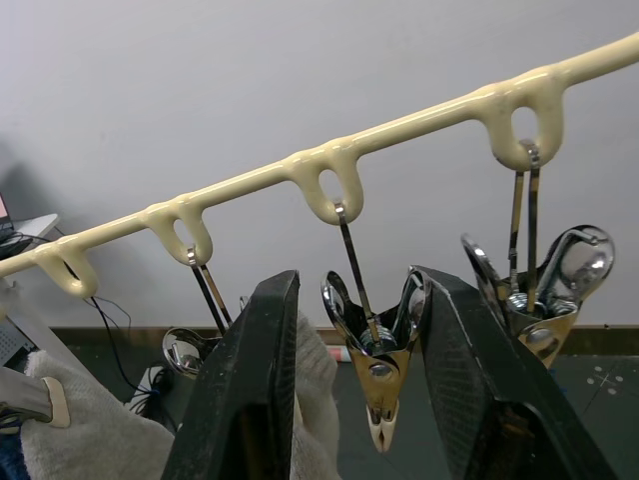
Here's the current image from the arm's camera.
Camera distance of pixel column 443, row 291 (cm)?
8.4 cm
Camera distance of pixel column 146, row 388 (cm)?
110.0 cm
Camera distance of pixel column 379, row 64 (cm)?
70.5 cm
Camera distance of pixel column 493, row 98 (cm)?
10.9 cm
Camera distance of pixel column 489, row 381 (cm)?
6.2 cm
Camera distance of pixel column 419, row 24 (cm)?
65.9 cm
